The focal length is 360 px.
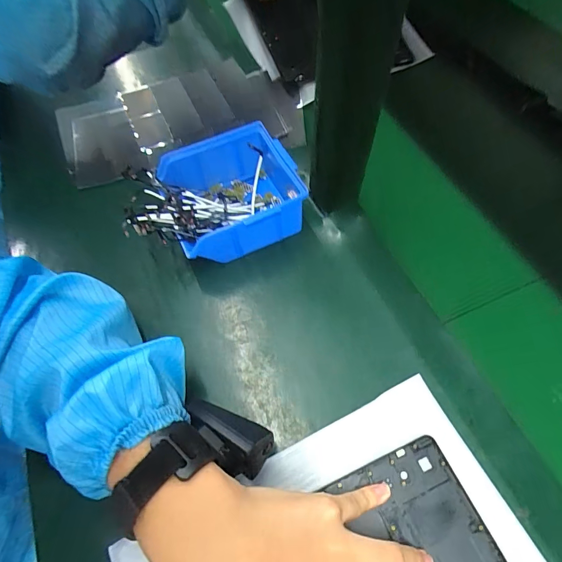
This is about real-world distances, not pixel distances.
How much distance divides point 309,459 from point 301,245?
222mm

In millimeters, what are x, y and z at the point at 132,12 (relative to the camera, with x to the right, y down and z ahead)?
(-163, -295, 395)

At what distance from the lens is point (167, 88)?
1.864ft

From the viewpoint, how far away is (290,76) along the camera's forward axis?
0.528m

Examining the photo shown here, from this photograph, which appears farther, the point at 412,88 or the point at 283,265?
the point at 412,88

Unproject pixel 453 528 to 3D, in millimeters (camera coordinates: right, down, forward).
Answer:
(130, 187, 272)

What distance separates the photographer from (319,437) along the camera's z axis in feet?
0.995

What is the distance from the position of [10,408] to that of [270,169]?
1.151ft

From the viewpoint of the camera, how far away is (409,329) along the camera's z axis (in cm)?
36.0

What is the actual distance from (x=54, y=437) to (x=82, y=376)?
0.129 ft

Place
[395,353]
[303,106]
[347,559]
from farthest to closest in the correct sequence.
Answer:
1. [303,106]
2. [395,353]
3. [347,559]

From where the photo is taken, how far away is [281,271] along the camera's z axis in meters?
0.407

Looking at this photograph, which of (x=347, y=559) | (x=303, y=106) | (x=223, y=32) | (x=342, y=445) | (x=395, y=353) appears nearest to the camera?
(x=347, y=559)

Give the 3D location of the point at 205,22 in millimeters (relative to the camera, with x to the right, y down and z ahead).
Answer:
(-121, -418, 582)

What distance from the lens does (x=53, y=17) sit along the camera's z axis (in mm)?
409

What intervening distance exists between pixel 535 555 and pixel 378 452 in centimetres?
12.4

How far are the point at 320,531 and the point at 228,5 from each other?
0.678m

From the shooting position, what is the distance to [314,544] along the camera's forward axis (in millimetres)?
211

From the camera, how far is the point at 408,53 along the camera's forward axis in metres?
0.534

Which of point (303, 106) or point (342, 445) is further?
point (303, 106)

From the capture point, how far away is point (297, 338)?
0.385 metres

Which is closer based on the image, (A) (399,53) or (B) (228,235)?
(B) (228,235)

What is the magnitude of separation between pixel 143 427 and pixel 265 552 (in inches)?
4.01
